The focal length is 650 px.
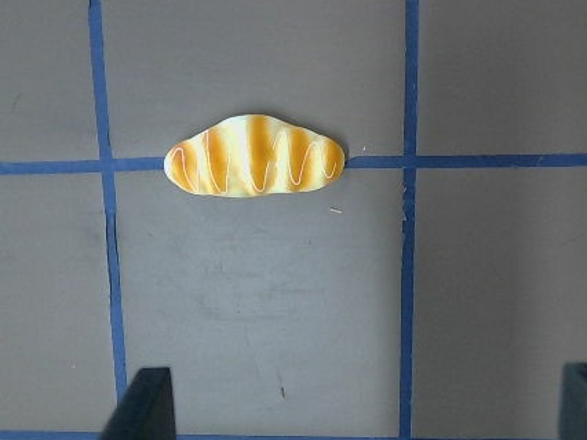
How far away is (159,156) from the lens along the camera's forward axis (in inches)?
20.36

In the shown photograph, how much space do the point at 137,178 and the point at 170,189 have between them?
0.091 feet

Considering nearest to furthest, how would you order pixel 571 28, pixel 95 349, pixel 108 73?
pixel 571 28
pixel 108 73
pixel 95 349

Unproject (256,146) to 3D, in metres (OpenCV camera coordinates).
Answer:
(-0.027, -0.053, 0.473)

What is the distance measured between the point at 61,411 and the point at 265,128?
0.309 m

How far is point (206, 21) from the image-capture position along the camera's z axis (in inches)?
19.44

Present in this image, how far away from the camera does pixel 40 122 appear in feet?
1.708

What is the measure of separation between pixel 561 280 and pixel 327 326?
191 mm

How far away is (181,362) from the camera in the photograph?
1.801 ft

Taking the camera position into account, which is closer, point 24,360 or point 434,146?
point 434,146

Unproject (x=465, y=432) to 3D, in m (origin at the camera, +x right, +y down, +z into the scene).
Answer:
(0.145, 0.179, 0.537)

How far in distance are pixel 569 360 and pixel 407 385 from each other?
13.4 cm

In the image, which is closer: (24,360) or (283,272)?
(283,272)

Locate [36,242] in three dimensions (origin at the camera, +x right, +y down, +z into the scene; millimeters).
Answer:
(-212, 18, 540)

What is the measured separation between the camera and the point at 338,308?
52.7 cm

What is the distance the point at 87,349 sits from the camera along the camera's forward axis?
0.555m

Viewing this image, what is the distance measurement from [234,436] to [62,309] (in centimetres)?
18.2

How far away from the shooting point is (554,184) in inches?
19.37

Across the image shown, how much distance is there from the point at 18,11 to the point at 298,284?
30.4 cm

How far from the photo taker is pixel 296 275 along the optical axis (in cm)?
52.5

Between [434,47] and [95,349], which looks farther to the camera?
[95,349]

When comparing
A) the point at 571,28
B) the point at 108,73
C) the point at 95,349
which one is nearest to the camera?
the point at 571,28

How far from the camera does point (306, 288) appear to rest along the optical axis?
526 mm
